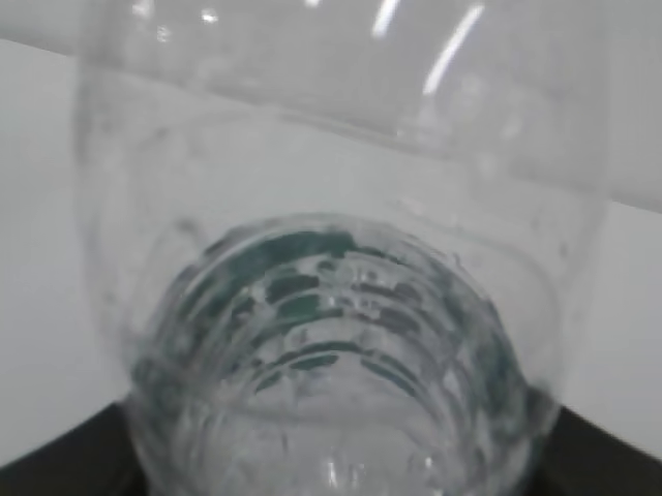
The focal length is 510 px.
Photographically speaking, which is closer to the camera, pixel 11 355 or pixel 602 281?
pixel 11 355

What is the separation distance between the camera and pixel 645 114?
0.358 m

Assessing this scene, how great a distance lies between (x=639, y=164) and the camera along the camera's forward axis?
37.8cm

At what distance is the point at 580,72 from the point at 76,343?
1.146 ft

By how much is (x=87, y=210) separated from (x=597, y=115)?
34.6 cm

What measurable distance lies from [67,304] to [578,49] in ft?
1.145

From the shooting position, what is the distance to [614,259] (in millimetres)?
323

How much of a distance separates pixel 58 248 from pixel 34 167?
0.093 m

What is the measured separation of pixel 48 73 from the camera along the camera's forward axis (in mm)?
464

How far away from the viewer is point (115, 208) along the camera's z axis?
0.306 m

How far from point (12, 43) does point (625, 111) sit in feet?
1.825

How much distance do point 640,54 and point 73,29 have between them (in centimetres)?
48.2

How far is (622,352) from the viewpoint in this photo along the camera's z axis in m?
0.259

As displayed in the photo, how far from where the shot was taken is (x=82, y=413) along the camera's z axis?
0.202 meters

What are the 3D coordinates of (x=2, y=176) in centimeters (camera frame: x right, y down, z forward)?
(-21.2, -3.4, 32.7)

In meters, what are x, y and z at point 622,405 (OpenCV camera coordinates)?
(0.131, 0.080, 0.232)

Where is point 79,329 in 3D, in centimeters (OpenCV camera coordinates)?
(-11.7, 4.6, 23.6)

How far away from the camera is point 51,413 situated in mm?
200

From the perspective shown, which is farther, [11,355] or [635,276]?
[635,276]

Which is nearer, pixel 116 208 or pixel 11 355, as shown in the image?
pixel 11 355

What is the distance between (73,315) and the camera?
0.242m
